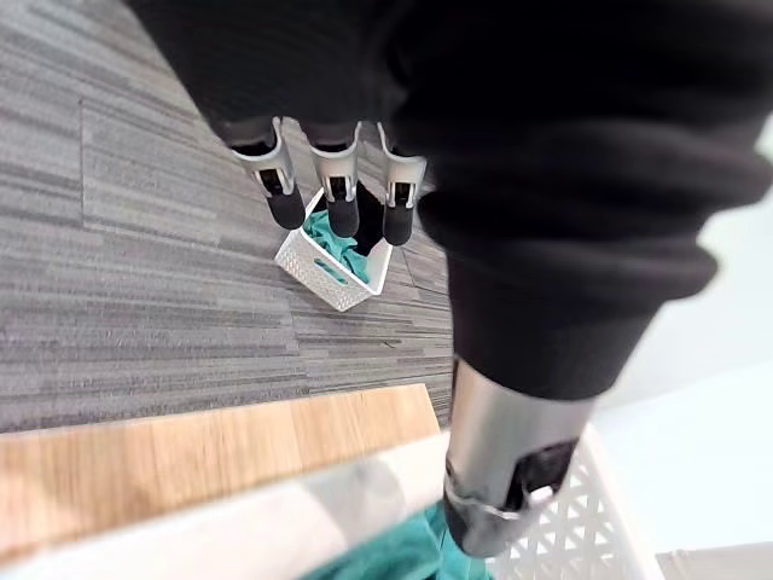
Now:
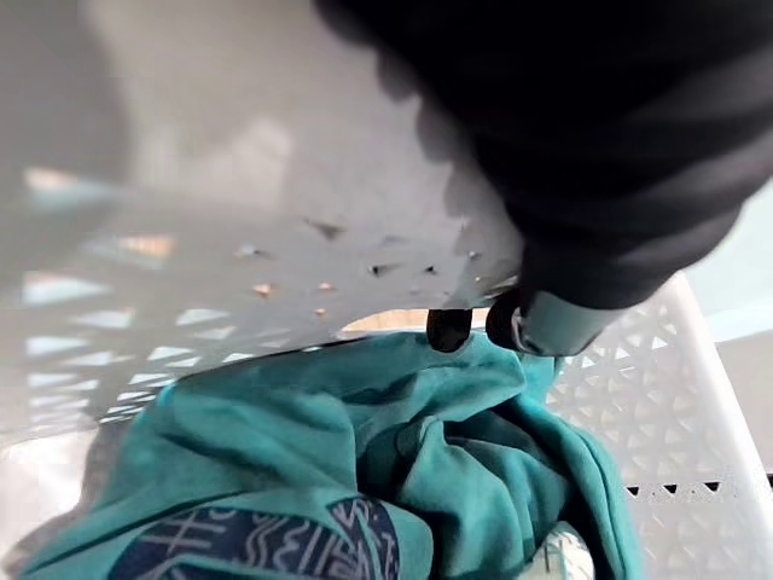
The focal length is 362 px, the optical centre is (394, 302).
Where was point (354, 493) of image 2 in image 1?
out of view
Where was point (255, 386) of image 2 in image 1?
out of view
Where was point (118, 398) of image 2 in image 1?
out of view
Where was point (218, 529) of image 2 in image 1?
out of view
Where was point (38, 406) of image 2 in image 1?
out of view
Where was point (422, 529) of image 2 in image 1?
out of view
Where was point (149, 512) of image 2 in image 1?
out of view
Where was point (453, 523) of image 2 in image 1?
out of view
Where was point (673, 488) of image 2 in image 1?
out of view
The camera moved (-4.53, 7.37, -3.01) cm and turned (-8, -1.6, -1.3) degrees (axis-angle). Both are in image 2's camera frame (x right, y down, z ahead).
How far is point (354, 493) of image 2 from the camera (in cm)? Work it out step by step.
In image 1: out of view, so can't triangulate
Depth: about 10.7 cm
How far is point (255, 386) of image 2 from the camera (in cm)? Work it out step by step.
In image 1: out of view, so can't triangulate
Depth: about 11.5 cm
